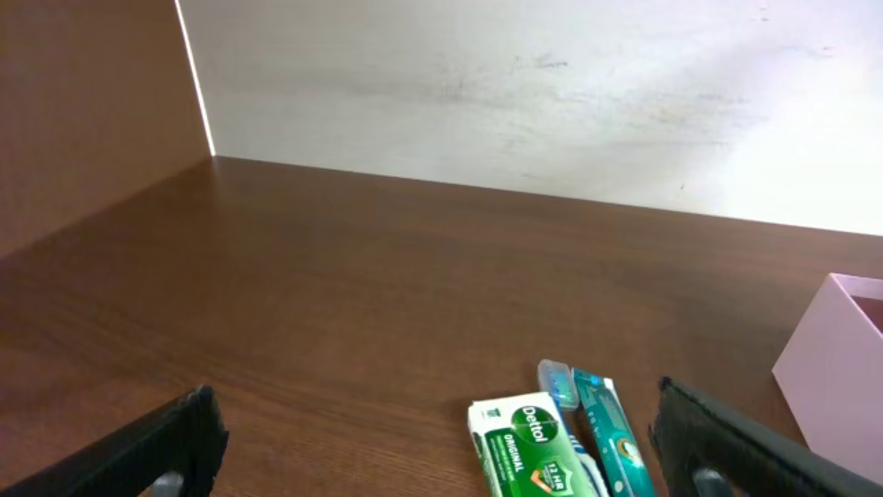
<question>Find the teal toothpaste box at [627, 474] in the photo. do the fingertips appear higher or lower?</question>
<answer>higher</answer>
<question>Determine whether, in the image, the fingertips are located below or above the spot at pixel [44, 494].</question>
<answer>above</answer>
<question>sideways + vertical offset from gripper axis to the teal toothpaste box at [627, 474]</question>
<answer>10.3 cm to the right / 14.8 cm down</answer>
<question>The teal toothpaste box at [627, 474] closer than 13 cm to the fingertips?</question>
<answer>no</answer>
